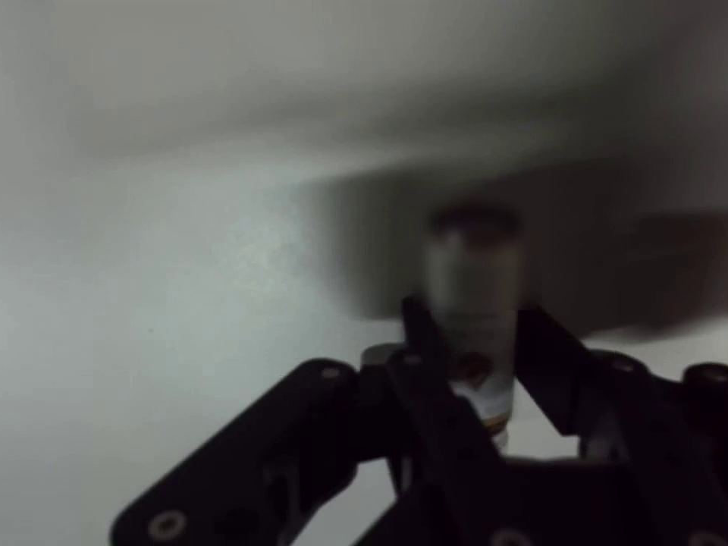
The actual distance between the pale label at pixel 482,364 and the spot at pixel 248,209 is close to 3 inches.
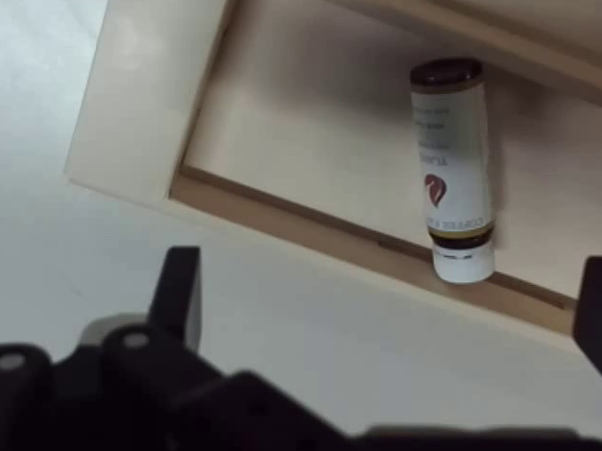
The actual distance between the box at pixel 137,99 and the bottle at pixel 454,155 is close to 4 inches.
